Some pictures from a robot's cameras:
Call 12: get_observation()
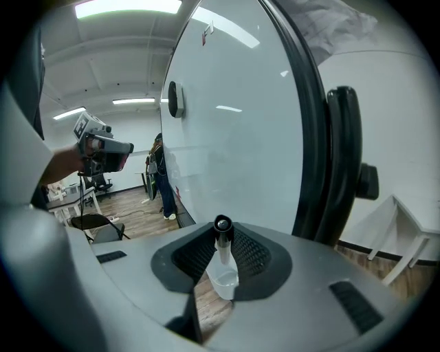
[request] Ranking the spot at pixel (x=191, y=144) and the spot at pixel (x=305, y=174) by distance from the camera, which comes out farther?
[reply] the spot at pixel (x=191, y=144)
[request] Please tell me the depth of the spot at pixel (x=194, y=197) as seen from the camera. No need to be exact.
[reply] about 34 centimeters
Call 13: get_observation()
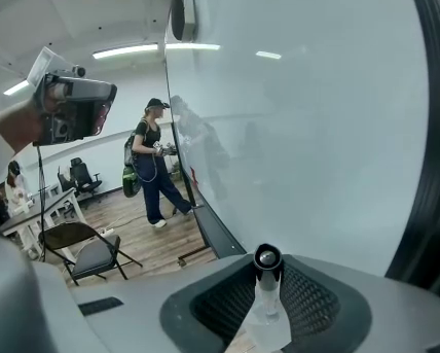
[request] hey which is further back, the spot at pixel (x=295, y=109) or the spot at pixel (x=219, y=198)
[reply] the spot at pixel (x=219, y=198)
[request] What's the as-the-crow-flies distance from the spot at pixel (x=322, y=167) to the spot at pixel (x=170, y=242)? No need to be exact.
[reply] about 199 centimeters
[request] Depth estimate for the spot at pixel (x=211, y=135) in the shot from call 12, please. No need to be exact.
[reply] about 18 centimeters
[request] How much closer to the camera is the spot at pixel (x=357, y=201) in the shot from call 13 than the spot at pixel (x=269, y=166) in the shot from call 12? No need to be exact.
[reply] 4 centimeters
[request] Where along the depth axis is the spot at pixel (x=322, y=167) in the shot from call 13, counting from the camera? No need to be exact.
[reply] about 8 centimeters
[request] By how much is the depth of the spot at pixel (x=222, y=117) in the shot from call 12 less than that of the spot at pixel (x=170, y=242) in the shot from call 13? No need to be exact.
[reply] 165 centimeters
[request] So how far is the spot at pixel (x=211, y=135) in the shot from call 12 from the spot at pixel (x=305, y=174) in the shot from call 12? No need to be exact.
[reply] about 15 centimeters
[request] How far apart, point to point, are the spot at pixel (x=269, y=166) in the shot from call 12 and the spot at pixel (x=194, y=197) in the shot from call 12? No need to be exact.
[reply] about 29 centimeters
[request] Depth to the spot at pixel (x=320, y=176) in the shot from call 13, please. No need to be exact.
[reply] about 8 centimeters
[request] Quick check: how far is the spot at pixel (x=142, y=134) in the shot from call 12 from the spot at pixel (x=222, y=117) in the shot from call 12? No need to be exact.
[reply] about 491 centimeters
